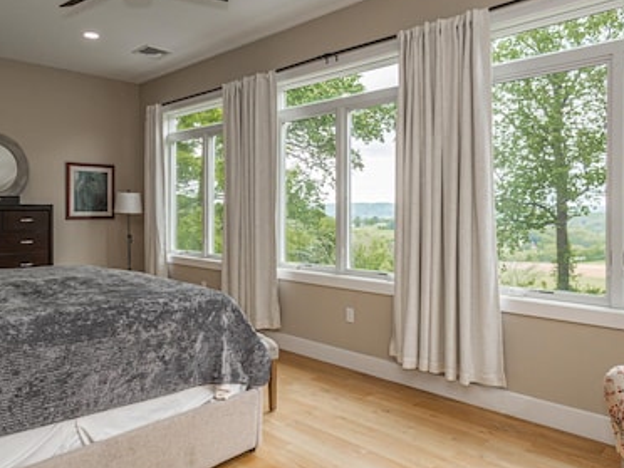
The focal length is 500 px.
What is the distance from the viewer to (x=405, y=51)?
3526 millimetres

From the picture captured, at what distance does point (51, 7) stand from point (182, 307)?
3.00 m

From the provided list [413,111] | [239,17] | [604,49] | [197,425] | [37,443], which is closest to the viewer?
[37,443]

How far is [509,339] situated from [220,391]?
186 cm

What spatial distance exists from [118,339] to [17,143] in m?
4.08

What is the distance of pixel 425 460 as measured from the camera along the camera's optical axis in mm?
2611

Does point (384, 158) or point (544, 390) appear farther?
point (384, 158)

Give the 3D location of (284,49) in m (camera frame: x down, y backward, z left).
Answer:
(-1.63, -4.41, 0.26)

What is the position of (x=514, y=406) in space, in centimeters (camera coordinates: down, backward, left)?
(104, -324, -119)

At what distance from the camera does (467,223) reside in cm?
325

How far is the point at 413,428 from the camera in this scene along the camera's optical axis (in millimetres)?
2988

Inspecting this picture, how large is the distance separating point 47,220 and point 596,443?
4692mm

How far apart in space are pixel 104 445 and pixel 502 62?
3096mm

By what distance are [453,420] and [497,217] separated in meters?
1.27

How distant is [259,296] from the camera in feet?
14.8

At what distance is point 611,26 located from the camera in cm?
298

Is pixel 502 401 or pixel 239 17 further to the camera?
pixel 239 17

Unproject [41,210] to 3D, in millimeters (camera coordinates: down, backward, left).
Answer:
(-235, -4671, 2707)

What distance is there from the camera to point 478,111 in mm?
3182

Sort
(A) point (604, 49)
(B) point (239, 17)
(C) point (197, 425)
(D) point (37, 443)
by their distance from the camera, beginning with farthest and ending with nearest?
(B) point (239, 17) > (A) point (604, 49) > (C) point (197, 425) > (D) point (37, 443)

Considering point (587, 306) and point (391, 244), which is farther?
point (391, 244)

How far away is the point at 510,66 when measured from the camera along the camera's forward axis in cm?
328

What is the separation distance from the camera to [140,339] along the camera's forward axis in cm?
200
